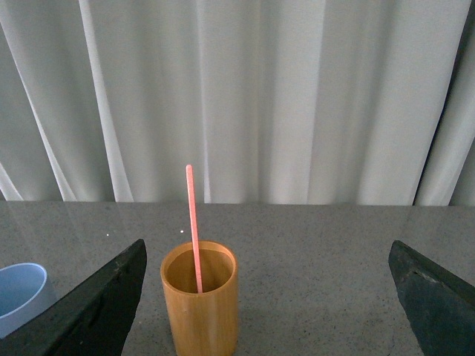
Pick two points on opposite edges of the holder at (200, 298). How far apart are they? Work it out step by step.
Actual size: about 7.5 cm
Edges: (165, 299), (237, 297)
Size in pixels = sqrt((237 - 165)^2 + (299 - 297)^2) = 72 px
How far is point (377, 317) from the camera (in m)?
0.399
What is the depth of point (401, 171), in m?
0.604
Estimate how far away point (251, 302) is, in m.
0.424
